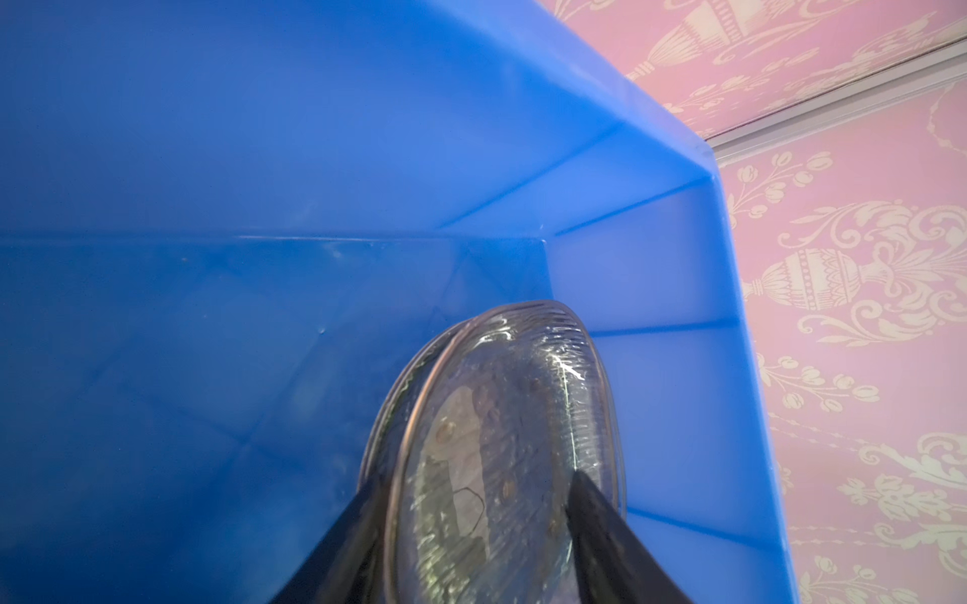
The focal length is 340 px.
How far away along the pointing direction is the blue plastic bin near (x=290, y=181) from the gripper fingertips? The fingertips would draw even with the blue plastic bin near (x=290, y=181) after a forward move of 0.8 inches.
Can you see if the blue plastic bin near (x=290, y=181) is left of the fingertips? yep
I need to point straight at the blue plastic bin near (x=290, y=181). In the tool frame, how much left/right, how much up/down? The alignment correction needed for the blue plastic bin near (x=290, y=181) in the gripper frame is 1.7 inches to the left and 2.9 inches up.
